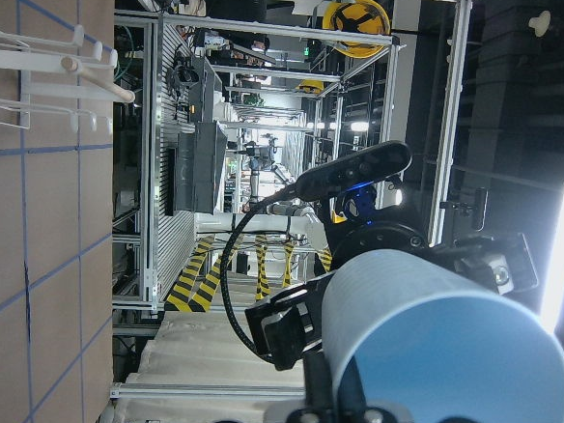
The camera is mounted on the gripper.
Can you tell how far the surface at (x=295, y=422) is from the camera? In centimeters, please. around 11 cm
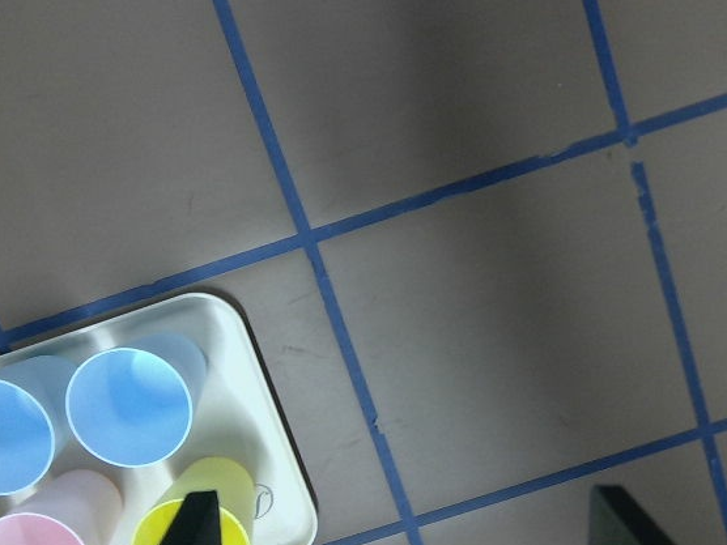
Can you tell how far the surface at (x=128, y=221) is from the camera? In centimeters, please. around 43 cm
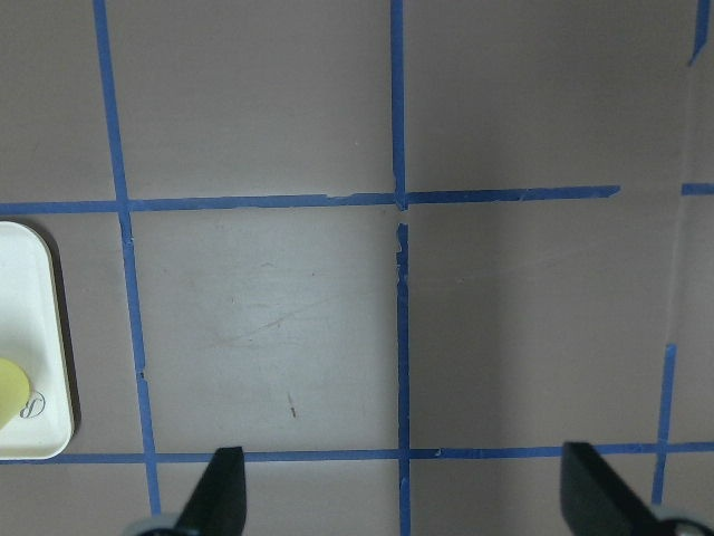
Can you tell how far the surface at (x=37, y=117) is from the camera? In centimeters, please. around 43 cm
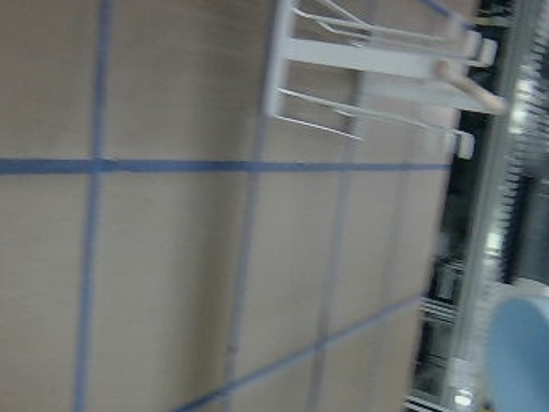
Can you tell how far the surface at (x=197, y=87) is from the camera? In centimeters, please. around 64 cm
